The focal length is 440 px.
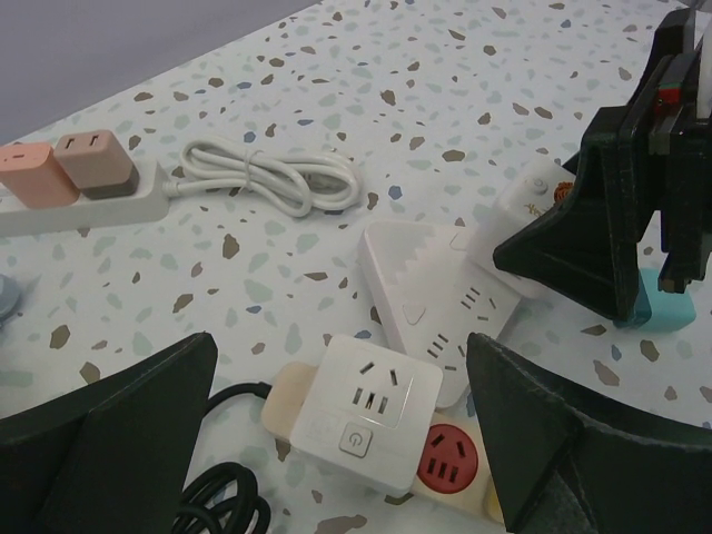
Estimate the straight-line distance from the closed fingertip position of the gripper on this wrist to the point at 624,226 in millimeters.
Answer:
119

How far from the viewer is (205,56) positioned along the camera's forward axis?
1.620ft

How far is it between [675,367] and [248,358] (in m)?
0.300

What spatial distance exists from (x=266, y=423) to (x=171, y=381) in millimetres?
159

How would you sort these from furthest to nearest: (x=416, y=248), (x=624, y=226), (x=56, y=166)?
(x=56, y=166) > (x=416, y=248) > (x=624, y=226)

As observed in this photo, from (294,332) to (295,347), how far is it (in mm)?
12

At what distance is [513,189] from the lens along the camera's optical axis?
0.243 meters

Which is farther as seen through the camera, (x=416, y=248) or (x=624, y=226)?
(x=416, y=248)

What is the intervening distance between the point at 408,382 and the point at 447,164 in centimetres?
25.2

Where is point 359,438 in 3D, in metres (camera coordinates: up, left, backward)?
(-0.076, 0.001, -0.194)

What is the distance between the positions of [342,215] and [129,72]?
1.039 ft

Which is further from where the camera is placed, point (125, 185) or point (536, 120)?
point (536, 120)

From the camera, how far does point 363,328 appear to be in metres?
0.319

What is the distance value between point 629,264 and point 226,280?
0.272m

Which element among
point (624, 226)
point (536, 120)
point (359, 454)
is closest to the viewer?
point (624, 226)

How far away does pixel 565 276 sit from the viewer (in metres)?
0.226

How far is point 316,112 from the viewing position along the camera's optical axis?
0.439 meters

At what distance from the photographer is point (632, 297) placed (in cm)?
20.1

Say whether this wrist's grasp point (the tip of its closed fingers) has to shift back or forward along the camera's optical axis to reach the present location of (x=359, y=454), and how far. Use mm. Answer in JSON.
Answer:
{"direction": "forward", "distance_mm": 43}

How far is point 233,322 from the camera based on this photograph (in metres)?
0.323

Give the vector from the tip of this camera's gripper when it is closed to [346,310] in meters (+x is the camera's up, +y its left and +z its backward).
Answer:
(-0.006, 0.004, -0.178)

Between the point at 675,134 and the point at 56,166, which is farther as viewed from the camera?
the point at 56,166

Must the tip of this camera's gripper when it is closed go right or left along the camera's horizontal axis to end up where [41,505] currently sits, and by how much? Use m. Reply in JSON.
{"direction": "left", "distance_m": 0.041}

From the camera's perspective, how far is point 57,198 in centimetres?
33.9

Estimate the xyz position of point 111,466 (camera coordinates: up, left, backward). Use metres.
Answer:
(-0.039, 0.050, -0.085)

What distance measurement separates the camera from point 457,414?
28.4 centimetres

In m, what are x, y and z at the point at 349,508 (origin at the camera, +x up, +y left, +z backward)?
(-0.143, 0.008, -0.259)
